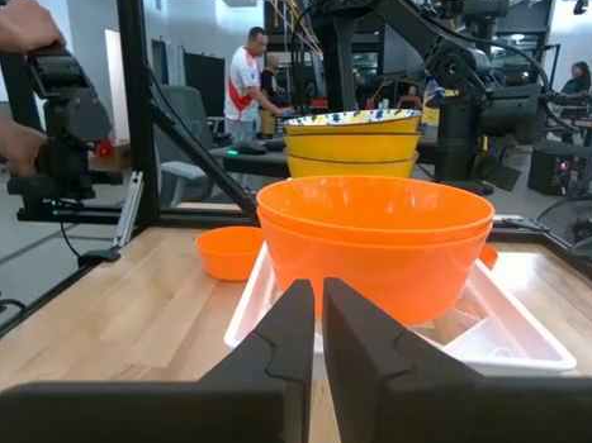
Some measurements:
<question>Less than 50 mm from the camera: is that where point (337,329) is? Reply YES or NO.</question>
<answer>NO</answer>
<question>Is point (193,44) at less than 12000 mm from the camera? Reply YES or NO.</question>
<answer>YES</answer>
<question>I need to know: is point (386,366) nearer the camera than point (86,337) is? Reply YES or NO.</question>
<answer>YES</answer>
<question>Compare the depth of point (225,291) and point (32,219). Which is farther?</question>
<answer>Point (32,219).</answer>
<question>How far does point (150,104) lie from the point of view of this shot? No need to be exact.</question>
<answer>The camera is 726 mm from point (150,104).</answer>
